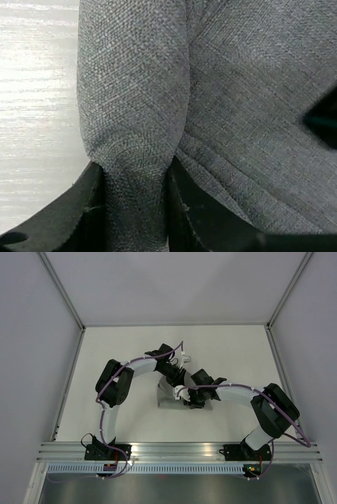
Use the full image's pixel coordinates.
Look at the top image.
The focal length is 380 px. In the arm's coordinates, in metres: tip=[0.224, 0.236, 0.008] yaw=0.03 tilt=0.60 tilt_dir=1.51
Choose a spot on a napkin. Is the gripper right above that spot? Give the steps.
Napkin: at (140, 72)
Going straight down, the gripper lands at: (135, 163)
Error right in the image ≈ 0.001 m
Error up in the image ≈ 0.038 m
Image right, in the arm's axes = (cos(yaw), sin(yaw)) = (cos(0.03), sin(0.03)) = (1.000, 0.030)
Image up, in the arm's axes = (-sin(yaw), cos(yaw)) = (-0.030, 1.000)
Move = error right × image right + error up × image up = 0.001 × (1.000, 0.030) + 0.038 × (-0.030, 1.000) = (0.000, 0.038) m
Goal = tip + move = (0.224, 0.236) + (0.000, 0.038) = (0.224, 0.274) m
Distance to move = √(0.000² + 0.038²) = 0.038 m
Lined up (within 0.02 m)? 0.038 ≥ 0.02, so no
